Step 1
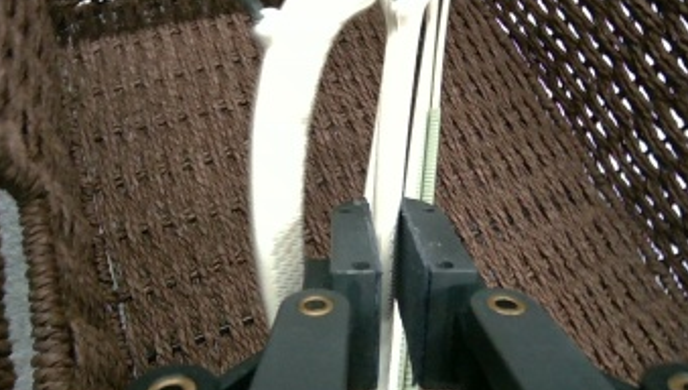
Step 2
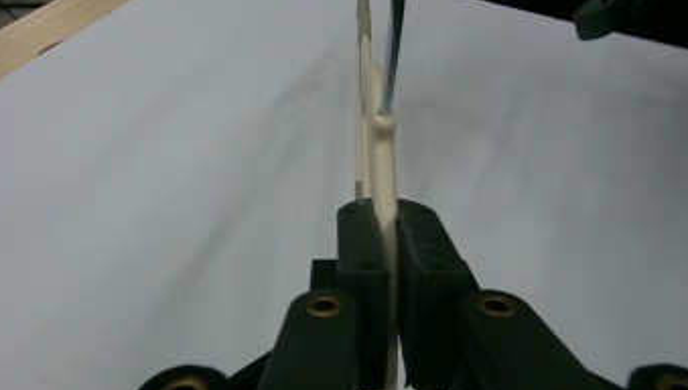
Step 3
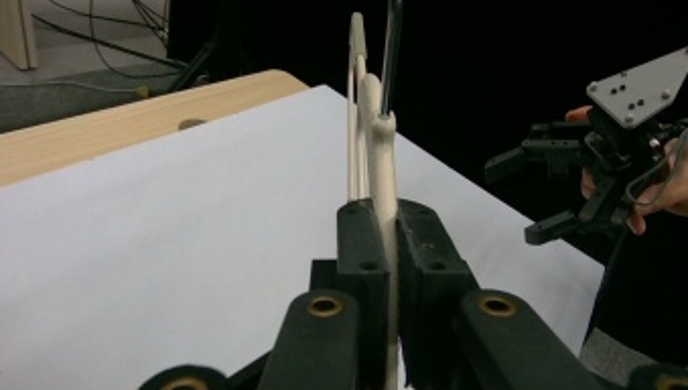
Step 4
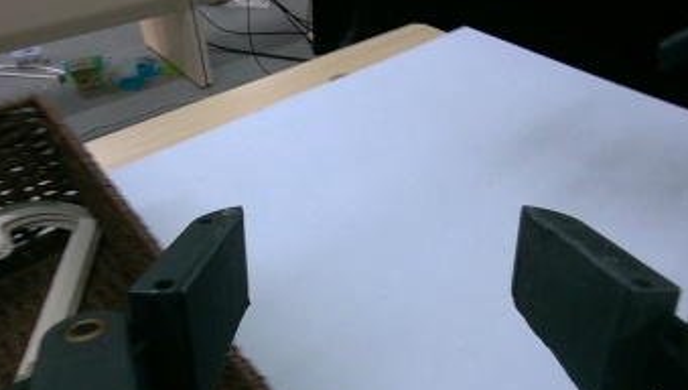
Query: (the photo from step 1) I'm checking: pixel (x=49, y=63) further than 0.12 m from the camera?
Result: Yes
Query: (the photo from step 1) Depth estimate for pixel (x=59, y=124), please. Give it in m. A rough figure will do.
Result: 0.19 m
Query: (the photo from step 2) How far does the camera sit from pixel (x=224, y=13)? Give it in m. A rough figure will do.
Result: 0.41 m
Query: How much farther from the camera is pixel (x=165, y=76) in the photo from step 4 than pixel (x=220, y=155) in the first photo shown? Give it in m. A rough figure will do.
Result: 1.69 m
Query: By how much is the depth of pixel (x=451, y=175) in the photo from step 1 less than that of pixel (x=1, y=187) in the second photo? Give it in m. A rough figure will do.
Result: 0.04 m
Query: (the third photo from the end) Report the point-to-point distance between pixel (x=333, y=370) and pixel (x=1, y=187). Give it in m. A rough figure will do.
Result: 0.30 m
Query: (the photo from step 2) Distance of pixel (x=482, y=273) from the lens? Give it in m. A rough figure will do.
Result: 0.25 m
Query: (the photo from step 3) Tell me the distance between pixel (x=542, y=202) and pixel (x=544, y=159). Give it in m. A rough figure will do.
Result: 0.66 m
